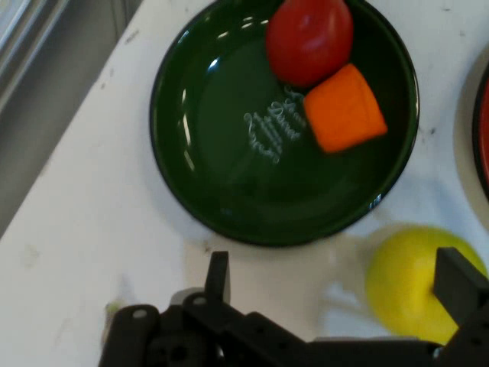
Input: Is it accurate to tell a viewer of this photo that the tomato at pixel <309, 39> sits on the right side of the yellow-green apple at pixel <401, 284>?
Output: no
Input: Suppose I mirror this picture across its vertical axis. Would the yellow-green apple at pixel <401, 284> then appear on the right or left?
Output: left
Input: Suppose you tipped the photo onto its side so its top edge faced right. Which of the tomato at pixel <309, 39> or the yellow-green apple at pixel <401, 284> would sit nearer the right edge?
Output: the tomato
